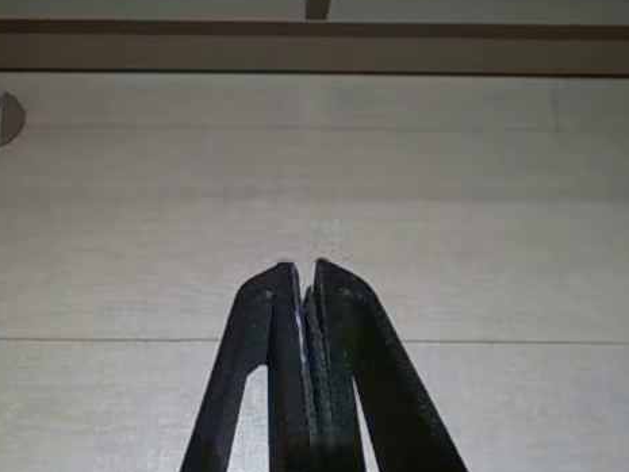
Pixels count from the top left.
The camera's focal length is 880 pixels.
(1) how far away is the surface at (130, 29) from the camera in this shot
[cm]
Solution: around 72.9 cm
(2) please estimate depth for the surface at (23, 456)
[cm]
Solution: around 64.8 cm
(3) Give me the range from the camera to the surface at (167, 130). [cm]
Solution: around 76.9 cm
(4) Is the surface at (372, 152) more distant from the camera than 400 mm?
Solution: yes
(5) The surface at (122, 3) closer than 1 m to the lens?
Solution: yes
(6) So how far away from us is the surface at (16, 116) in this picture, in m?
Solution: around 0.759 m
